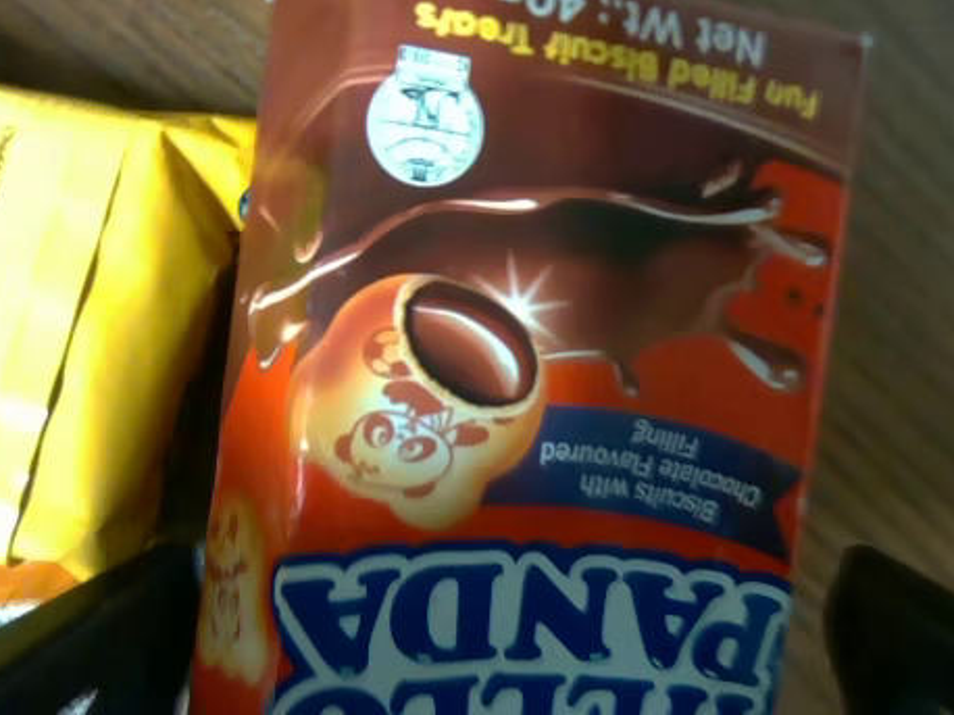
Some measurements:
(1) Would a hand coming straight in from the left edge of the frame pass the red foil packet @ (544, 236)'s horizontal position before reaching the yellow packet @ (36, 222)'s?
Solution: No
(2) If you flipped this picture across its horizontal axis, on which side of the red foil packet @ (544, 236) would the yellow packet @ (36, 222) be: left or right?
Solution: Left
